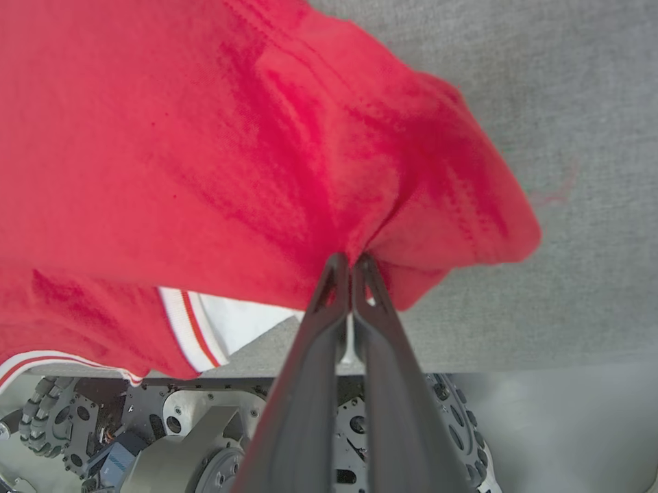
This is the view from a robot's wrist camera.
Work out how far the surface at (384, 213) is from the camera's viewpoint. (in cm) 12.0 cm
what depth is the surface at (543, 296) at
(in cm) 13.6 cm
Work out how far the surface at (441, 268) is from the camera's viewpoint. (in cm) 13.1 cm
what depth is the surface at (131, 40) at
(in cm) 12.9 cm
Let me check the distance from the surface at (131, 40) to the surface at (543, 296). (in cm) 19.6 cm
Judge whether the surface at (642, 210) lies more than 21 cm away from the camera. no
